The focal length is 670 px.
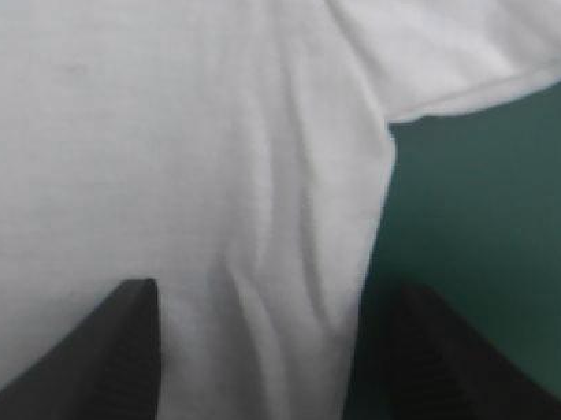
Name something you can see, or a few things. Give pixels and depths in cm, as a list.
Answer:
- T-shirt (80, 62): 11.8 cm

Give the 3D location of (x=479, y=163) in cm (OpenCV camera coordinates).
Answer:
(3.5, -0.8, 11.9)

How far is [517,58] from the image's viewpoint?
0.382ft

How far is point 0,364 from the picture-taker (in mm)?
127

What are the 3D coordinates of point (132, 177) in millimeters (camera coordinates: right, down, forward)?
(-27, -6, 121)

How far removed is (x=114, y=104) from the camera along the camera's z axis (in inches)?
4.67

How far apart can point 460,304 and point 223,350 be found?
4.3cm

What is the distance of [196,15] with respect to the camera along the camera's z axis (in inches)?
4.57

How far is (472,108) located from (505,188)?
1.5 centimetres

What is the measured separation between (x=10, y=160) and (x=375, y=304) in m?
0.070

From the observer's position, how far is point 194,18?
0.381 ft

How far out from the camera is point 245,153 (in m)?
0.119

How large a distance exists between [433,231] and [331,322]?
0.024 metres

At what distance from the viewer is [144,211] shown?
122mm

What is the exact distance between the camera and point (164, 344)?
0.413ft
